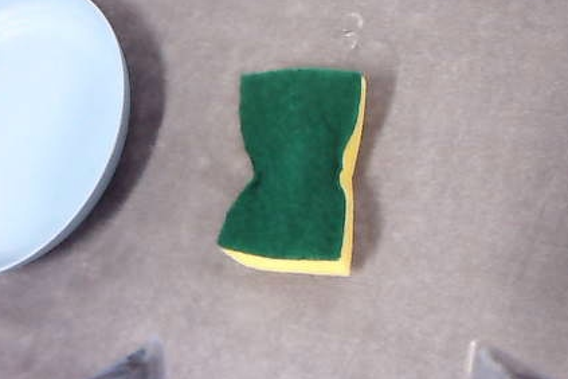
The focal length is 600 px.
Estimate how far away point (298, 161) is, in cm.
30.3
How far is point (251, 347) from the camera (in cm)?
32.6
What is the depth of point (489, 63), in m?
0.318
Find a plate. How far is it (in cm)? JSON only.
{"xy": [2, 121], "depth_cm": 40.8}
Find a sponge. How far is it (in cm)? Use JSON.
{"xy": [292, 161], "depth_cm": 30.4}
